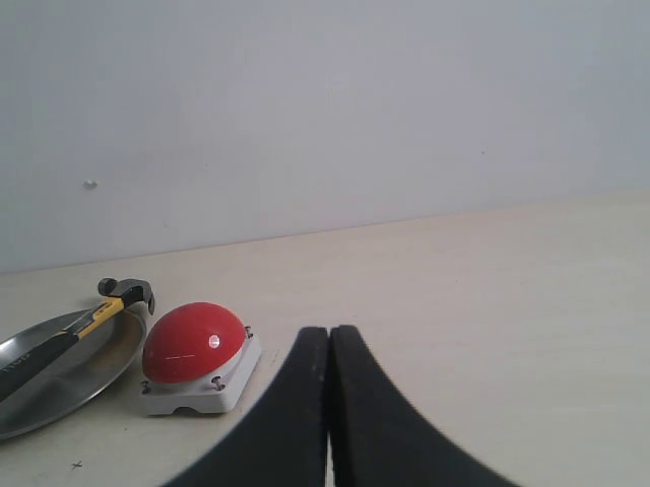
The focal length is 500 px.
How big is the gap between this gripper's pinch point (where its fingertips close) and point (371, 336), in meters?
0.36

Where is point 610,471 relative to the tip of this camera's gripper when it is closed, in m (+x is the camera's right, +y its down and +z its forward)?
(0.171, 0.115, 0.183)

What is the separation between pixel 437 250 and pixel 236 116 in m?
0.31

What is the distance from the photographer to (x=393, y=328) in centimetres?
47.4

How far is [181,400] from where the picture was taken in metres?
0.41

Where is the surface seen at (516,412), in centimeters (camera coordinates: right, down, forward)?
(13.6, 13.3, 35.6)

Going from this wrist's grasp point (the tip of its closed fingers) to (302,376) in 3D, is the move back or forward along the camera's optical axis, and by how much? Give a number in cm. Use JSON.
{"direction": "back", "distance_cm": 2.9}

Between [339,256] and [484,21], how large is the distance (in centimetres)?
32.4

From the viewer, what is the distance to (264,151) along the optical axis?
68.0cm

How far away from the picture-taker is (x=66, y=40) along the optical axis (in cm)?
64.9

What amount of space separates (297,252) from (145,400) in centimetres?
29.7

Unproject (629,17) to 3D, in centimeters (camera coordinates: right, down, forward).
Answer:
(33.7, -22.8, 55.5)

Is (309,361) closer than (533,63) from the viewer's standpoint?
Yes

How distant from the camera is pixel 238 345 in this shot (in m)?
0.43

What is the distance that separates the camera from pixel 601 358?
38.7 centimetres

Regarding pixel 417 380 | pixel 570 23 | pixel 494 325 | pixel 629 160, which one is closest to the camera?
pixel 417 380

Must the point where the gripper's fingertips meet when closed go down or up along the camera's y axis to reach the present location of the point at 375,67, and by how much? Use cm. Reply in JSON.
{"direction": "up", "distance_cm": 22.5}

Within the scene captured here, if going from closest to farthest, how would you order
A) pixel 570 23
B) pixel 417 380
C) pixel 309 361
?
1. pixel 309 361
2. pixel 417 380
3. pixel 570 23

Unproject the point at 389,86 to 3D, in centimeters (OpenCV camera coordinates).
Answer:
(8.2, -17.0, 62.1)

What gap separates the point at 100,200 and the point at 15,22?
25.3cm

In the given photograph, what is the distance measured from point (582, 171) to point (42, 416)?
65.4cm

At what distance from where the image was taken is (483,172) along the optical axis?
2.144ft

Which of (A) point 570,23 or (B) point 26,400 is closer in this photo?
(B) point 26,400

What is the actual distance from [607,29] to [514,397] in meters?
0.43

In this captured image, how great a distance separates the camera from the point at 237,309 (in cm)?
56.6

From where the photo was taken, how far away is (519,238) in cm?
58.5

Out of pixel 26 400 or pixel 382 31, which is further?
pixel 382 31
